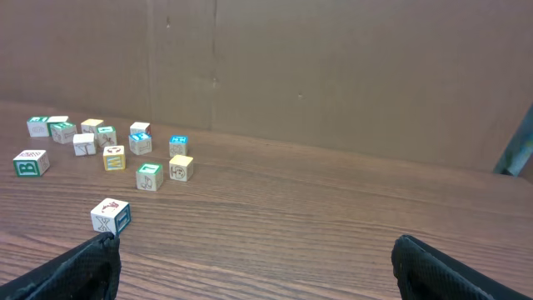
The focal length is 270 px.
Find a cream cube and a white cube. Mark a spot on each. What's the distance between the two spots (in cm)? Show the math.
Cream cube: pixel (180, 166), depth ≈ 43.4 cm
White cube: pixel (84, 140), depth ≈ 46.8 cm
Offset in the image plane ≈ 18.4 cm
Depth offset = 46.8 - 43.4 = 3.4 cm
Distance = sqrt(offset in the image plane^2 + depth offset^2) = sqrt(18.4^2 + 3.4^2) = 18.7 cm
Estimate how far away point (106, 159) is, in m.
0.44
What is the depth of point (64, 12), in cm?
58.1
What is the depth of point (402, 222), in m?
0.42
